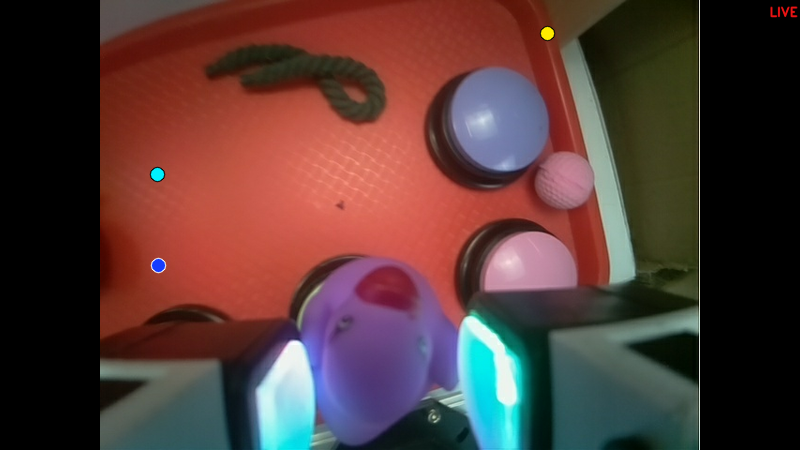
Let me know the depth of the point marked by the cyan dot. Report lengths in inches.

8.2 in from the camera.

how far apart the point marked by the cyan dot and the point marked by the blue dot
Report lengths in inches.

2.5 in or so.

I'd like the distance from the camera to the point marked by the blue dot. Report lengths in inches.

Roughly 8.2 in from the viewpoint.

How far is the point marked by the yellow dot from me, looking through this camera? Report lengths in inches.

Close to 8.9 in.

